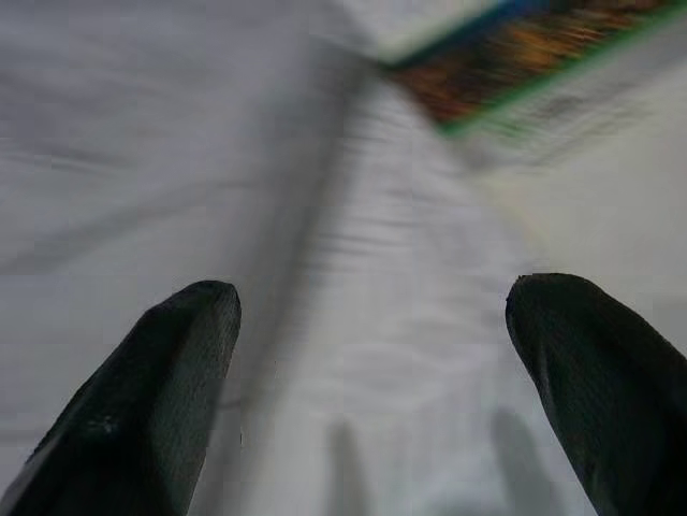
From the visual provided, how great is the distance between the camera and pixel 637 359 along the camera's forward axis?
0.064 metres

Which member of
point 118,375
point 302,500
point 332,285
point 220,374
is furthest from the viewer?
point 332,285

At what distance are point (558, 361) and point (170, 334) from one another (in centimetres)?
6.9

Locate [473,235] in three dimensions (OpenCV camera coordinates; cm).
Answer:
(6.7, -1.2, 23.1)

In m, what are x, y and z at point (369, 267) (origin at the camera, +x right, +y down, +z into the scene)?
(0.012, 0.005, 0.233)

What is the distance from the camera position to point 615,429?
0.218ft

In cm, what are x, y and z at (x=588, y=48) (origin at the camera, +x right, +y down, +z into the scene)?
(15.0, -12.9, 26.8)

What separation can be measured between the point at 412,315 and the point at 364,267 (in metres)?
0.037

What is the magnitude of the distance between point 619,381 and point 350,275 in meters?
0.172

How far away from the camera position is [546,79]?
26.6 centimetres

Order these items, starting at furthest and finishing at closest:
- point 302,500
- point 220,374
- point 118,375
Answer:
point 302,500, point 220,374, point 118,375

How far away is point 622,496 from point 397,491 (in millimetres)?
138

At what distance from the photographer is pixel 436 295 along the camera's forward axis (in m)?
0.220

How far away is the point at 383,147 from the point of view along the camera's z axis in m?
0.266

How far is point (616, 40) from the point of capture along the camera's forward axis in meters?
0.267

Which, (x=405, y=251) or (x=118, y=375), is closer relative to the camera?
(x=118, y=375)

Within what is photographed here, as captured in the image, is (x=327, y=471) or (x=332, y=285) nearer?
(x=327, y=471)

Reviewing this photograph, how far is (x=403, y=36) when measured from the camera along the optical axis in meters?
0.303

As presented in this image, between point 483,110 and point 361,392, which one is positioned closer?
point 361,392

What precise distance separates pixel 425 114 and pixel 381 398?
172mm

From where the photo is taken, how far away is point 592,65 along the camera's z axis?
264 millimetres

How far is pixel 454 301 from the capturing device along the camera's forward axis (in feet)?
0.712

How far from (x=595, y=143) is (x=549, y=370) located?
0.206 meters
